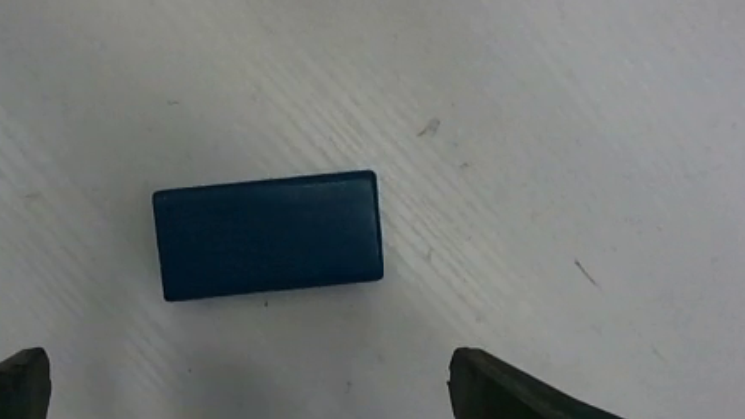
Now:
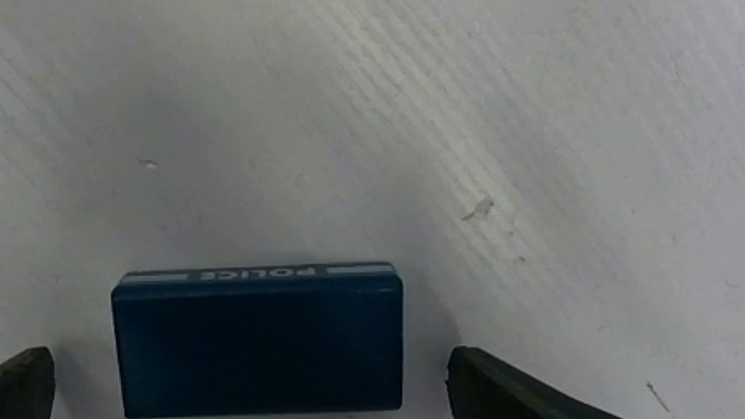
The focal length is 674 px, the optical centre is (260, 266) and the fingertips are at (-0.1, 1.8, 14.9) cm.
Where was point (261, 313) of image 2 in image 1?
[270, 205]
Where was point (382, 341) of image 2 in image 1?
[364, 221]
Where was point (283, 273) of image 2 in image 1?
[284, 178]
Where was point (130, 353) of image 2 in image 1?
[168, 240]
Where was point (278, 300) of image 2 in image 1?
[282, 193]
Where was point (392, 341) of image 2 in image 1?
[372, 223]
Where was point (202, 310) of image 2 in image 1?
[224, 204]
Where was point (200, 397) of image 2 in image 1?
[224, 275]
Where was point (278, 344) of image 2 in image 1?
[284, 230]
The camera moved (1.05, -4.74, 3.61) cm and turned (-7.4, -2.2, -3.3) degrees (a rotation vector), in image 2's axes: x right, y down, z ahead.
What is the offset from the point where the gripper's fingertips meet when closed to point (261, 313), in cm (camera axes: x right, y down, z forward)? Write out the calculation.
Same point in image 1: (270, 205)
Lens distortion: small
Corrected for the turn = (270, 205) rotated by (7.4, 2.2, 3.3) degrees = (303, 117)
Disparity in y = 117 - 313 = -196 px
Pixels from centre = 117 - 266 = -149 px
Depth = (focal length × move down - pixels from centre × move ahead) / disparity = (674 × (-4.74) - (-149) × 3.61) / (-196) = (-3194.76 - (-537.89)) / (-196) = -2656.87 / (-196) = 13.6 cm
Right of the camera = (x - centre x) × depth / focal length = (261 - 260) × 13.6 / 674 = 0.0 cm
Down from the camera = (y - centre y) × depth / focal length = (313 - 266) × 13.6 / 674 = 0.9 cm
Offset = (right, down, depth) - fingertips = (0.0, 0.9, 13.6) - (-0.1, 1.8, 14.9) = (0.1, -0.9, -1.3) cm
Between the fingers? maybe
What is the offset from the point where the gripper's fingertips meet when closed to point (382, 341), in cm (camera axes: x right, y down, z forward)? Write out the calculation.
Same point in image 1: (364, 221)
Lens distortion: small
Corrected for the turn = (364, 221) rotated by (7.4, 2.2, 3.3) degrees = (398, 139)
Disparity in y = 139 - 341 = -202 px
Pixels from centre = 139 - 266 = -127 px
Depth = (focal length × move down - pixels from centre × move ahead) / disparity = (674 × (-4.74) - (-127) × 3.61) / (-202) = (-3194.76 - (-458.47)) / (-202) = -2736.29 / (-202) = 13.5 cm
Right of the camera = (x - centre x) × depth / focal length = (382 - 260) × 13.5 / 674 = 2.4 cm
Down from the camera = (y - centre y) × depth / focal length = (341 - 266) × 13.5 / 674 = 1.5 cm
Offset = (right, down, depth) - fingertips = (2.4, 1.5, 13.5) - (-0.1, 1.8, 14.9) = (2.5, -0.3, -1.4) cm
Between the fingers? maybe
